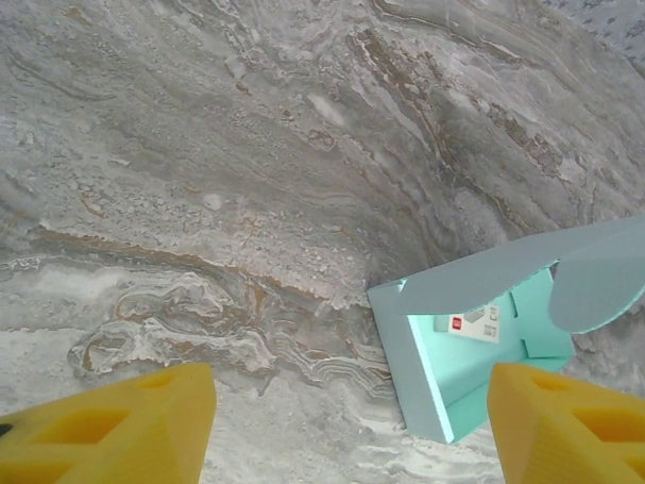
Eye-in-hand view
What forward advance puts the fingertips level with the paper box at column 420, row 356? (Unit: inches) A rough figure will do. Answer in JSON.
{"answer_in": 5}
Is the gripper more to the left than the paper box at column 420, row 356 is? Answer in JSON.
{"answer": true}
